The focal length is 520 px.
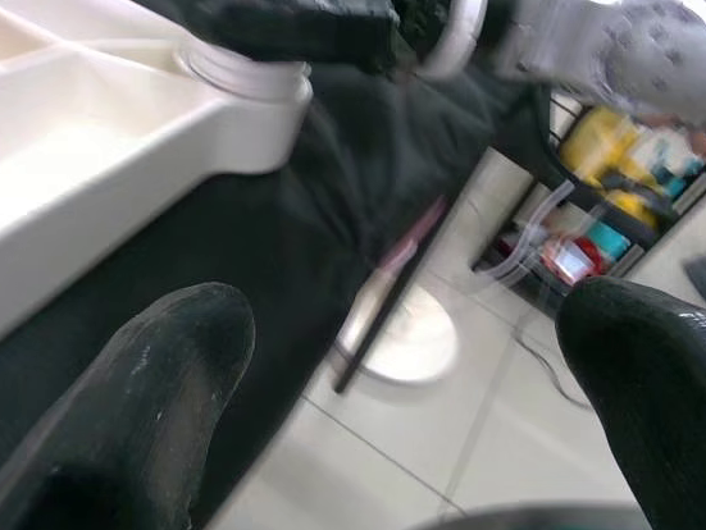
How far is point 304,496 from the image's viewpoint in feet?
2.71

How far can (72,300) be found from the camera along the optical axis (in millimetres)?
148

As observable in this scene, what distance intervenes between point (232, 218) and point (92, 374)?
13.5 centimetres

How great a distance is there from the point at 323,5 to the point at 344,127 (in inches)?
3.41

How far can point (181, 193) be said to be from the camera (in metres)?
0.20

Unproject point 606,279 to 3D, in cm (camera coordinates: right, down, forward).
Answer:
(4.5, 0.3, 9.2)

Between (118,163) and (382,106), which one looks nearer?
(118,163)

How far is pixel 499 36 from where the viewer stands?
0.23m

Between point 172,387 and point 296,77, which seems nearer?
point 172,387

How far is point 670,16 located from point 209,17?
0.600 ft

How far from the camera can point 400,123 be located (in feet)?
0.96

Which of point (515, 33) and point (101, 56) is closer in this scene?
point (101, 56)

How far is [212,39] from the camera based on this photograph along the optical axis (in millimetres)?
187

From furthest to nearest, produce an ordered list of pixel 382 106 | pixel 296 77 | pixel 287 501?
pixel 287 501 > pixel 382 106 > pixel 296 77

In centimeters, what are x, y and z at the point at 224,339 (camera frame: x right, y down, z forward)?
(-2.1, 1.3, 8.7)

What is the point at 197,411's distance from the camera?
75 millimetres

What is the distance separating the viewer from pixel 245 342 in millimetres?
96

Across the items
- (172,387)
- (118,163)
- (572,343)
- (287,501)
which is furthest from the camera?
(287,501)

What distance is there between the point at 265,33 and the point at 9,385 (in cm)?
13.6

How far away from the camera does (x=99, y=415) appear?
0.06 meters

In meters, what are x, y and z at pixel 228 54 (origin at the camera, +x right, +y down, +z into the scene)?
(-0.045, -0.077, 0.193)

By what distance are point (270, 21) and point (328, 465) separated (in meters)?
0.79

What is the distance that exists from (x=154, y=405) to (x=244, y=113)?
0.16 meters
